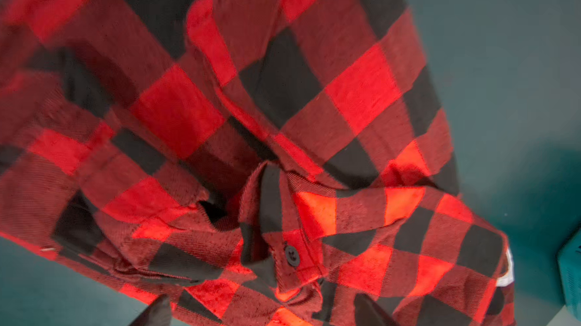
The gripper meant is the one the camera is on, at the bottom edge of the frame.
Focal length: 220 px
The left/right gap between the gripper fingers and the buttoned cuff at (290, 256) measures 1.7 cm right.
